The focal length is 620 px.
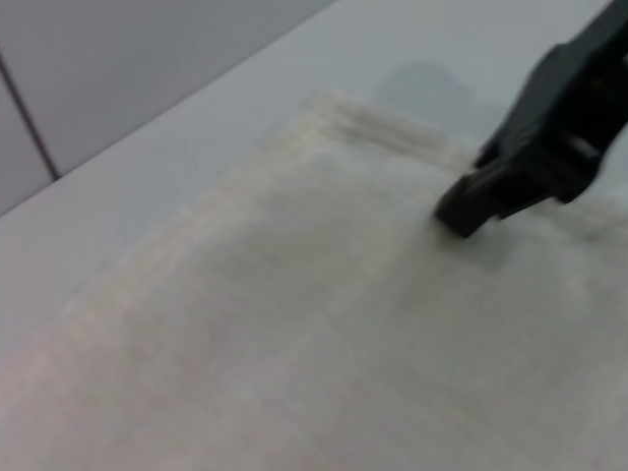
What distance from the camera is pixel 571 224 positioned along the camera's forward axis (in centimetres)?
29.5

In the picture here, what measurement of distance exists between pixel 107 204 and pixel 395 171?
0.158 meters

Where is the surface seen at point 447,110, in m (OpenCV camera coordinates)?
(0.078, -0.073, 0.364)

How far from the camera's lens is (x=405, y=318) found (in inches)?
10.53

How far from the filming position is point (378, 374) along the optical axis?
250 millimetres

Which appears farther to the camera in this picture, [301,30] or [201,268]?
[301,30]

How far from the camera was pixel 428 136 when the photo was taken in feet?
1.142

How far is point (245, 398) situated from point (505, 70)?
0.259 m

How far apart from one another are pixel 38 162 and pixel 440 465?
260 mm

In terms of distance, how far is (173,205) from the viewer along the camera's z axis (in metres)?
0.333

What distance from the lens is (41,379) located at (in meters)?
0.266

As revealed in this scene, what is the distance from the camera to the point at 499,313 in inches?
10.42

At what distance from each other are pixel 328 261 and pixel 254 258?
0.037m

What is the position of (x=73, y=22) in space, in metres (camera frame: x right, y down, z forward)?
(-0.121, -0.108, 0.315)

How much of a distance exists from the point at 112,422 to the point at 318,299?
0.327 feet

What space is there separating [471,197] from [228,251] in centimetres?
11.8

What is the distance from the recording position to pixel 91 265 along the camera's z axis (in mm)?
309

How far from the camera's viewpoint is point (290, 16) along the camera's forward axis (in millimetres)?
438

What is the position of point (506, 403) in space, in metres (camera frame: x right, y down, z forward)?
(0.073, 0.064, 0.237)

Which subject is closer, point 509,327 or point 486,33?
point 509,327
